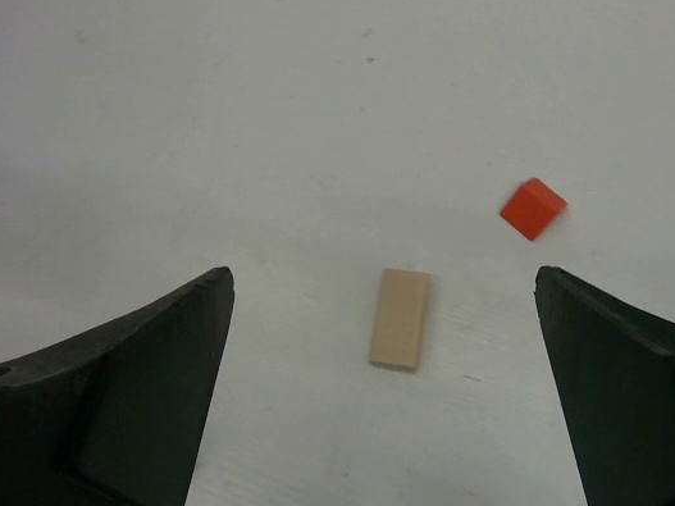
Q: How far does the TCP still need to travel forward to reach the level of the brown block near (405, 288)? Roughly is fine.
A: Around 8 cm
